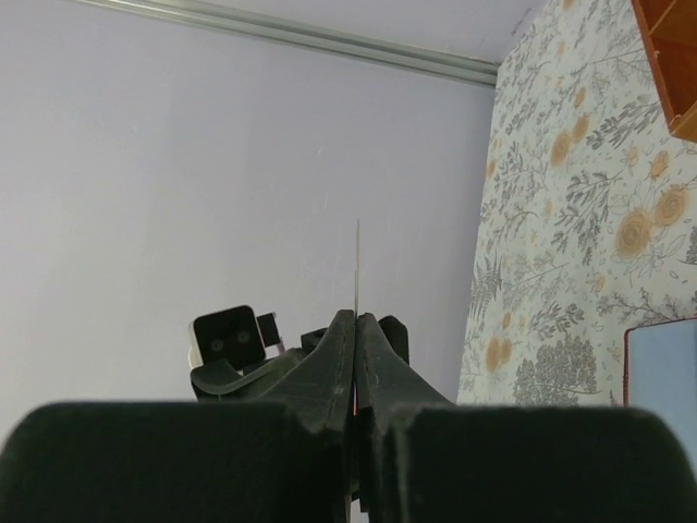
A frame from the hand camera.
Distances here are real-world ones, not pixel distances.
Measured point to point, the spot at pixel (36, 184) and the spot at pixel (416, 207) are 61.1 centimeters apart.
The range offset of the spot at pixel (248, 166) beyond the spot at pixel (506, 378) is 23.4 centimeters.
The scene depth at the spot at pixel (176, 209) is 76.1 centimeters.
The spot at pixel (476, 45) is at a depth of 77.2 centimeters.
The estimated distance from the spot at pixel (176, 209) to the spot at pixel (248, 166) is 13.5 centimeters.
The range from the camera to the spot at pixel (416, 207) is 79.5 centimeters.
